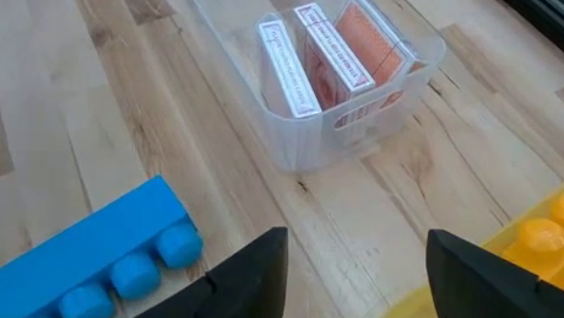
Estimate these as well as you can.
Tell me how far into the scene the surface at x=554, y=28 sits, measured from the camera. Report lengths in centimeters.
=> I'd say 38.1 centimetres.
what depth is the surface at x=396, y=249 at
Report lengths in centimeters.
=> I'd say 28.0 centimetres.
the depth at the surface at x=16, y=65? Report lengths in centimeters.
=> It's roughly 39.0 centimetres from the lens.
Based on this photo, what's the distance between the surface at x=98, y=3 and the surface at x=254, y=68? Report lengths in centimeters.
=> About 18.6 centimetres apart.
